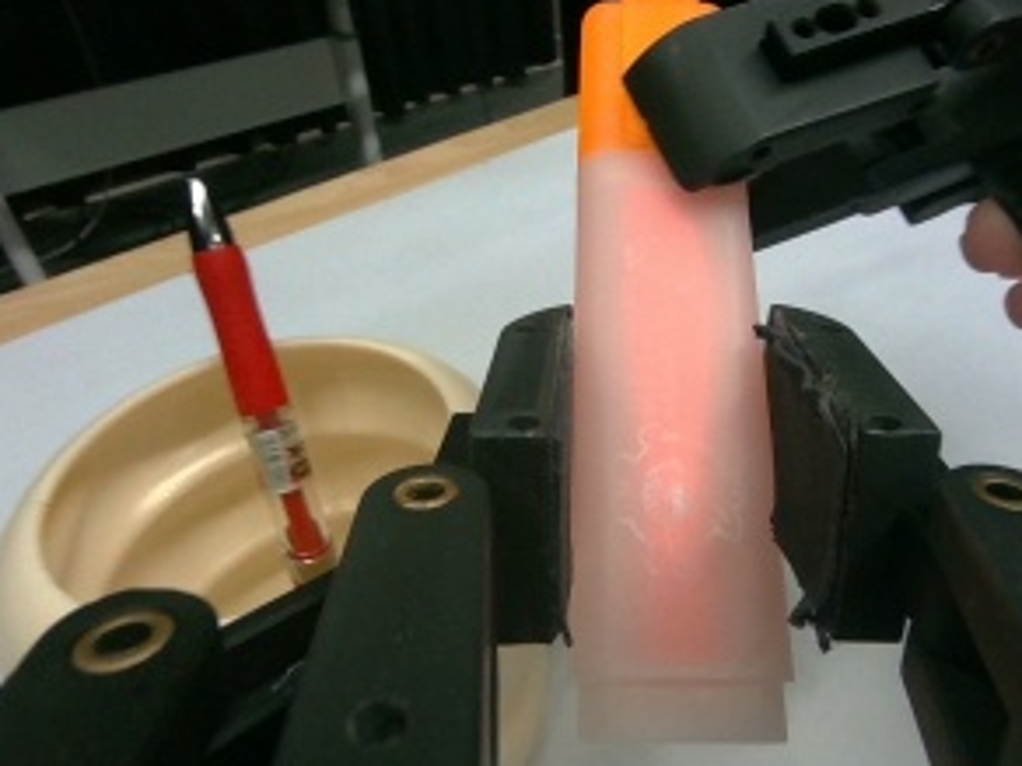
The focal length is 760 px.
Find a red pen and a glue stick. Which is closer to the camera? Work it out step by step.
Red pen: at (218, 264), depth ≈ 16.8 cm
Glue stick: at (677, 613), depth ≈ 8.0 cm
Comparison: 8.0 < 16.8
Answer: glue stick
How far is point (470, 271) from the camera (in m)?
0.40
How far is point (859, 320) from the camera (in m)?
0.36
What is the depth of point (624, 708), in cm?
7.9
